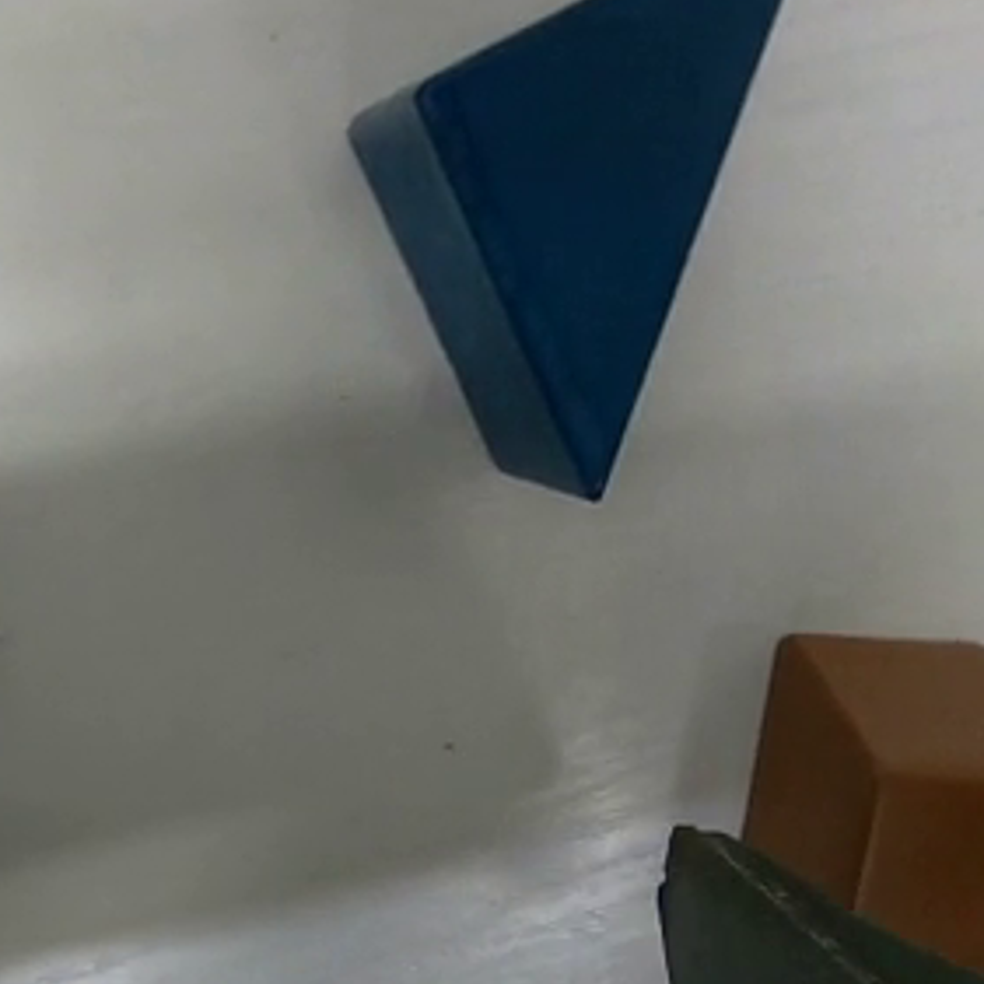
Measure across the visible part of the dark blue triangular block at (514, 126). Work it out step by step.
True span ≈ 2.9 cm
Edges: (408, 88), (708, 196)
Apparent span = √((708 − 408)² + (196 − 88)²) = 319 px
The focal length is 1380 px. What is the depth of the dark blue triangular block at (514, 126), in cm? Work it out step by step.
Distance = focal length × true span / apparent span = 1380 × 2.9 / 319 = 12.5 cm
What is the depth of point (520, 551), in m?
0.16
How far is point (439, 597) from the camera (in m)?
0.16
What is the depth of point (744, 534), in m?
0.17
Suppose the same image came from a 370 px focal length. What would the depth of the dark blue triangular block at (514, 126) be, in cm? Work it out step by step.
Distance = focal length × true span / apparent span = 370 × 2.9 / 319 = 3.4 cm
